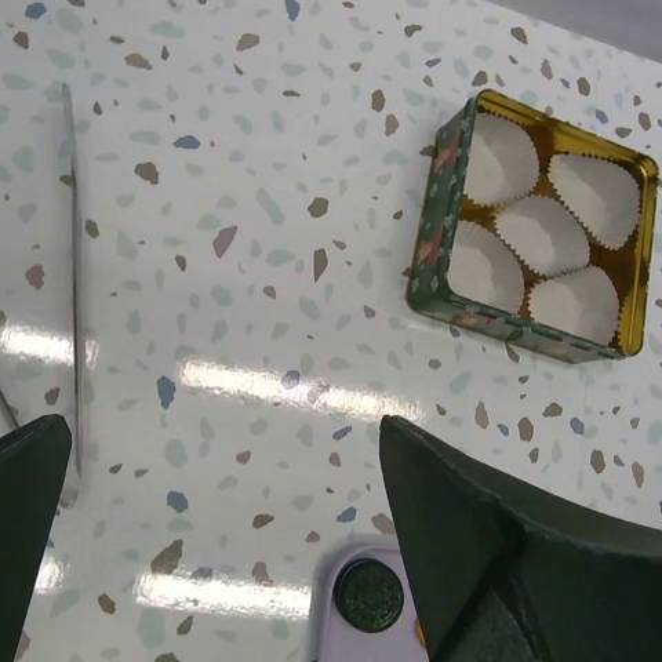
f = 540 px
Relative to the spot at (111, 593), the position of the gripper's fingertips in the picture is higher.
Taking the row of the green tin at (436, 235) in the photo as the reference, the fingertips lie below it.
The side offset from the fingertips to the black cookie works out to 87mm to the right.
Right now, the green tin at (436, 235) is 306mm from the gripper tips.
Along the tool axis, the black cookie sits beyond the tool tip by 29mm.
